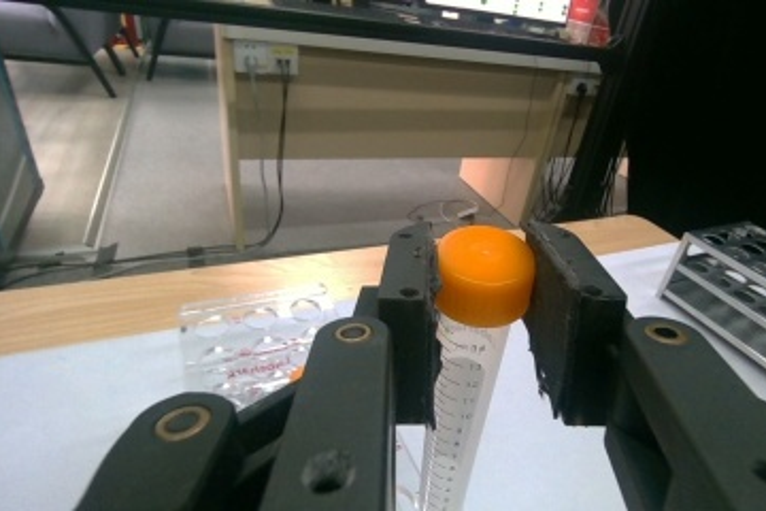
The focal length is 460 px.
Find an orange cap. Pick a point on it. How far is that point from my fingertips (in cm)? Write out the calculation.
Where the fingertips would meet: pixel (472, 263), depth: about 11.2 cm
Orange cap: pixel (486, 262), depth: about 9.9 cm
Forward = object depth - fingertip depth = 9.9 - 11.2 = -1.3 cm
Right of the fingertips: about 0.2 cm
Down from the fingertips: about 0.0 cm
Total distance = sqrt(forward^2 + right^2 + down^2) = sqrt((-1.3)^2 + 0.2^2 + 0.0^2) = 1.3 cm
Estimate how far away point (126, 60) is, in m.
3.257
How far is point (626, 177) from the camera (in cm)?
154.8
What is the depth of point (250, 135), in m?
1.377
